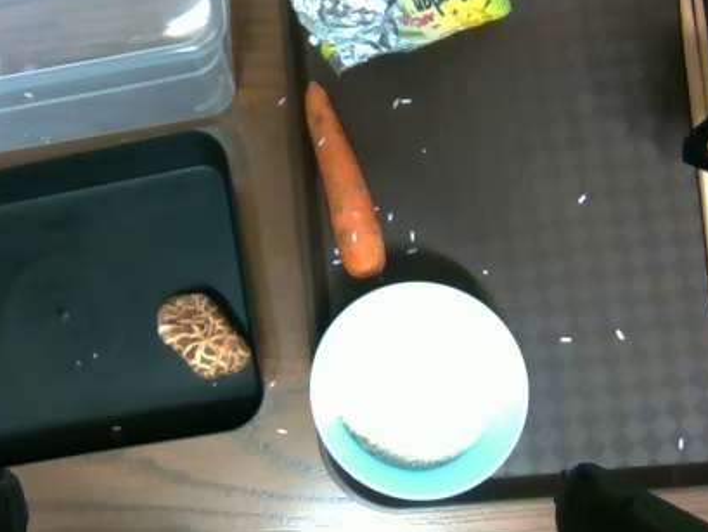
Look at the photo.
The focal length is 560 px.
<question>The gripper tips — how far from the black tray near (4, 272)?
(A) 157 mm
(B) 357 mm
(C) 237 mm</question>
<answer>B</answer>
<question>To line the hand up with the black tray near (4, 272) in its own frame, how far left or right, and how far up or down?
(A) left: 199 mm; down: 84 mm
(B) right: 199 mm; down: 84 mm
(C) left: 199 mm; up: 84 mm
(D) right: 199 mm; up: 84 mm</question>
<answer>A</answer>
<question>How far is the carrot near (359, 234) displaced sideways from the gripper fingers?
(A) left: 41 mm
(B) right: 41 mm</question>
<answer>B</answer>
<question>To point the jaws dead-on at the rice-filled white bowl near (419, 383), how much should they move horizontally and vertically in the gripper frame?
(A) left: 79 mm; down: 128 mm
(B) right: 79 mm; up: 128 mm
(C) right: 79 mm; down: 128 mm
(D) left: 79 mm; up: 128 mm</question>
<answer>C</answer>
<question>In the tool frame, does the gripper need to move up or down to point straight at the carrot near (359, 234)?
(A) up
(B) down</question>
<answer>B</answer>
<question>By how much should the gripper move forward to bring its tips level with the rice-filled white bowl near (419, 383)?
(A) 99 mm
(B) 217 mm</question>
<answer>B</answer>
